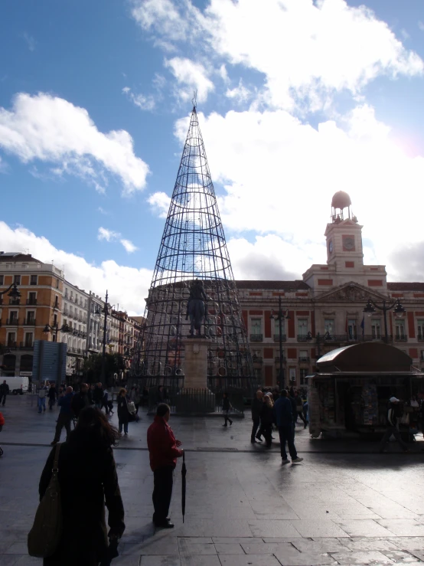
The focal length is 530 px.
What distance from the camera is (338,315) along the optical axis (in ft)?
197

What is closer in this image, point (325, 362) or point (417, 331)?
point (325, 362)

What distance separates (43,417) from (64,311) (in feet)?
158

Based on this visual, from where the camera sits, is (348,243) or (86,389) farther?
(348,243)

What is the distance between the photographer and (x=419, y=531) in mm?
5855

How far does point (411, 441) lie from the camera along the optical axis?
46.9 feet

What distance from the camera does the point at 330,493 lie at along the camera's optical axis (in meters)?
7.78

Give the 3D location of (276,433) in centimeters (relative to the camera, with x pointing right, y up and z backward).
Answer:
(203, -473, -1675)

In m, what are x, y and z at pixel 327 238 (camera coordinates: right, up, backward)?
(14.10, 5.40, -65.00)

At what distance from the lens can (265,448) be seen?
1295 cm

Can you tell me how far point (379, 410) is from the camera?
15.2m

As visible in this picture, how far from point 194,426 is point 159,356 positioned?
30.8 ft

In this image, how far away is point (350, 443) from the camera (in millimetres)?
14305

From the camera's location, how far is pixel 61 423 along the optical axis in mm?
12125

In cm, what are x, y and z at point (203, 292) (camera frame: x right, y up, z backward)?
(-43, -48, -2600)

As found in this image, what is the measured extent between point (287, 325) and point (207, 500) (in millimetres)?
52888

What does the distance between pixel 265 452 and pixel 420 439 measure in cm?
600

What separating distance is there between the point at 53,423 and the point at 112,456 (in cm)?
1581

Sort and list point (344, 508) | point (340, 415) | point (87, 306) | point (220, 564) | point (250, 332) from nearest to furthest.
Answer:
point (220, 564), point (344, 508), point (340, 415), point (250, 332), point (87, 306)

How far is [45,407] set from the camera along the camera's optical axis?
1014 inches

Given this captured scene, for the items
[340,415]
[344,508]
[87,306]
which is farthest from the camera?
[87,306]

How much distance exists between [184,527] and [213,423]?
13.9 m

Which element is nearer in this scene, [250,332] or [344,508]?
[344,508]
